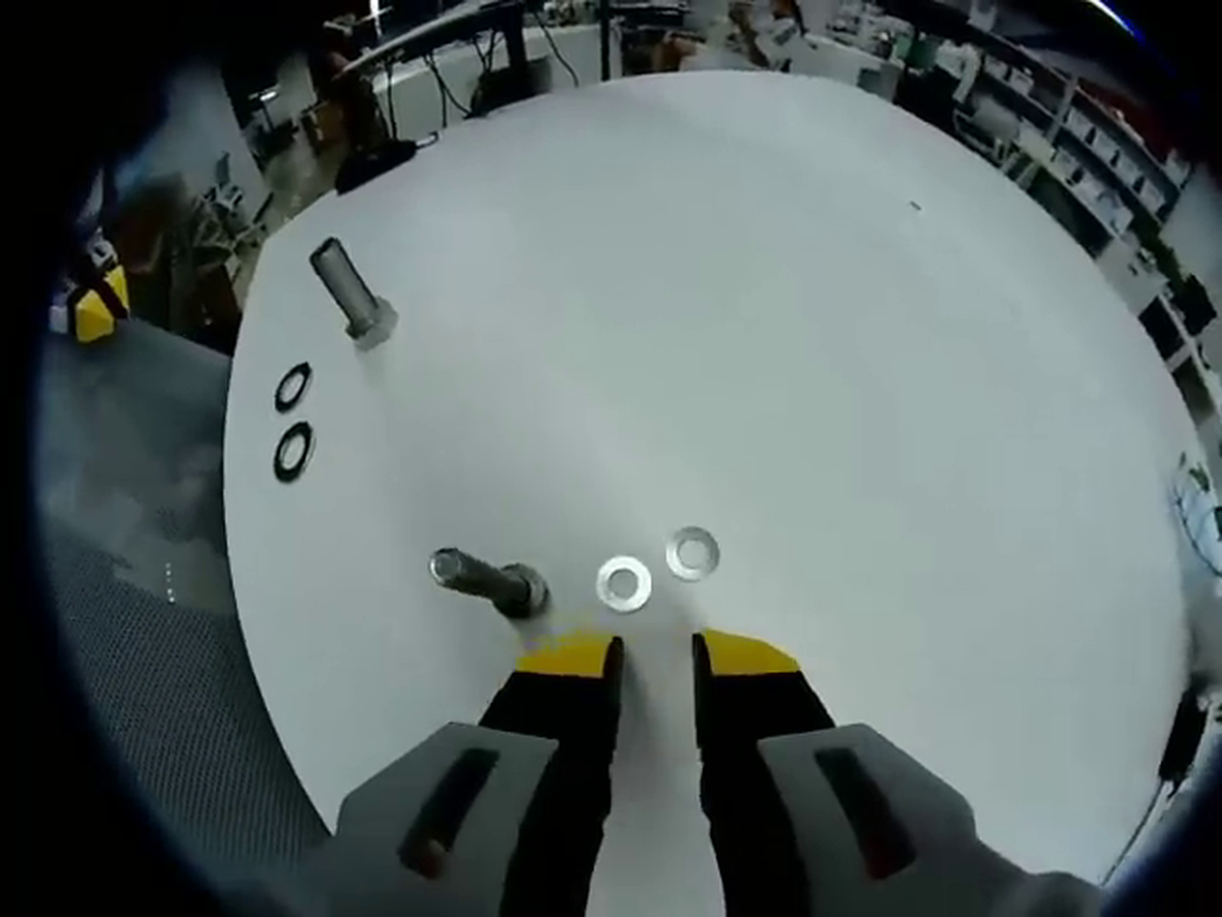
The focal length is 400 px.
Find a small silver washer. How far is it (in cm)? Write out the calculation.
Pixel: (621, 564)
Edges: (623, 556), (623, 612)
Size in the image = 612 - 556 = 56 px
Actual size ~ 2.0 cm
Depth = focal length * actual size / size in the image = 400 * 2.0 / 56 = 14.3 cm
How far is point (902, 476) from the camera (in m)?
0.15
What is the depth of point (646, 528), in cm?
14.9
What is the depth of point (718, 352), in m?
0.18
